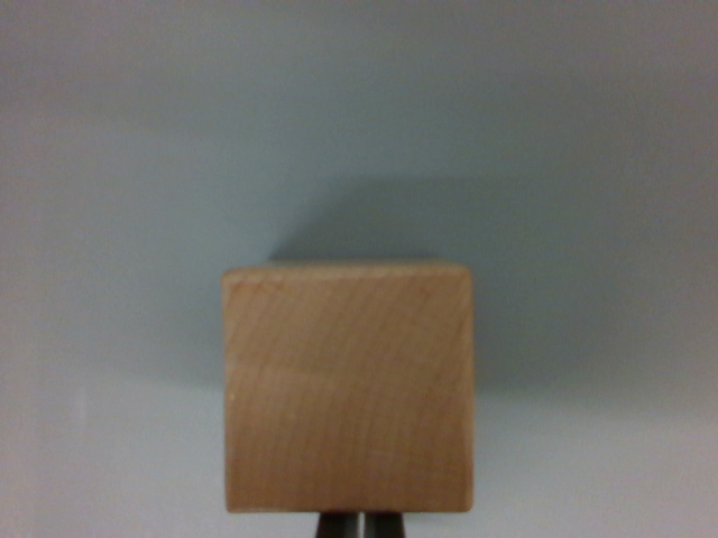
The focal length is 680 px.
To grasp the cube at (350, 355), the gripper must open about 4 centimetres.
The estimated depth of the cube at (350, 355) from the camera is 12 centimetres.
